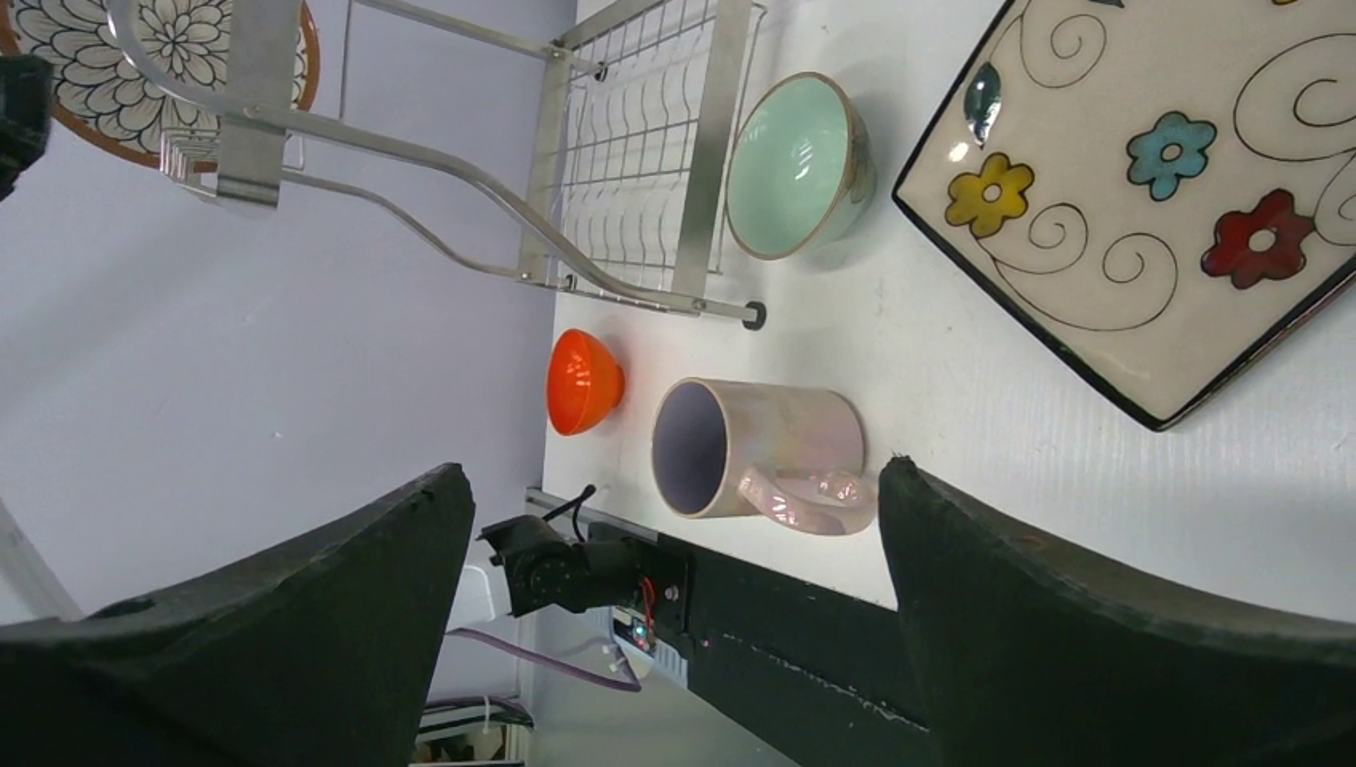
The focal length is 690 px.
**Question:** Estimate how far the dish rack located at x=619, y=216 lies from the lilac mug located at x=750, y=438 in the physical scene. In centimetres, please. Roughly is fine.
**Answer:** 45 centimetres

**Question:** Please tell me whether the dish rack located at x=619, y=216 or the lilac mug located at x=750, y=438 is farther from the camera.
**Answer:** the dish rack

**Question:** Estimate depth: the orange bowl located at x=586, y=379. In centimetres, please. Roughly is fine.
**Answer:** 74 centimetres

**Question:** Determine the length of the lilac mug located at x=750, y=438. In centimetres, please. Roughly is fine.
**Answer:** 14 centimetres

